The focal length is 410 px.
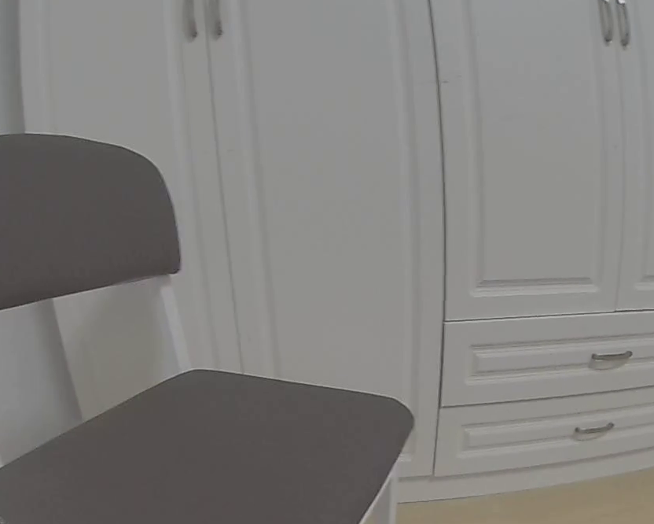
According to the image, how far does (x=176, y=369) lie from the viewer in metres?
0.61

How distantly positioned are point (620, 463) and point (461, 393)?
0.54 meters

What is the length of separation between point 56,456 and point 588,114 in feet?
3.36

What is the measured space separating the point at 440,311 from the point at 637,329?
476 millimetres

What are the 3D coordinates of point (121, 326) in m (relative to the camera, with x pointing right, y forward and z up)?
(-0.412, 0.747, -0.118)

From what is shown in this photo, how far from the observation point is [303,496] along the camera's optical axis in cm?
30.0

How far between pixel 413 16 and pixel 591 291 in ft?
2.07

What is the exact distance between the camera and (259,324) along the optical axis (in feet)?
2.51

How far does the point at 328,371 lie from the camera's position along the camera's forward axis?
30.85 inches

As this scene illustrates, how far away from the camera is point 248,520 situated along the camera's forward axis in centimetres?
27.0

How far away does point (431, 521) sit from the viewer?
0.78m

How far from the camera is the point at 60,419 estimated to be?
3.036 ft

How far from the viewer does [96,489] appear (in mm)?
299

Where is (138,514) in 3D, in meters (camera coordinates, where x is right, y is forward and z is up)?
(-0.153, 0.269, -0.203)

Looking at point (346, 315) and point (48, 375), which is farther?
point (48, 375)

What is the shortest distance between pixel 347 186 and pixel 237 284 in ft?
0.89

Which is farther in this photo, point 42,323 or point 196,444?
point 42,323

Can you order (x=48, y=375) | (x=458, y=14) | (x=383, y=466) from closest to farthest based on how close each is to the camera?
(x=383, y=466)
(x=458, y=14)
(x=48, y=375)

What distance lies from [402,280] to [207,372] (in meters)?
0.39

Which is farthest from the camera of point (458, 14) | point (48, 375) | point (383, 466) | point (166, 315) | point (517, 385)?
point (48, 375)

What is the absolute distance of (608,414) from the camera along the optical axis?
81.6 centimetres

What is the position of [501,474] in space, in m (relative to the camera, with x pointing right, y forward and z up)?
(0.422, 0.838, -0.478)

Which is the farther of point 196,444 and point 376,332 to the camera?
point 376,332
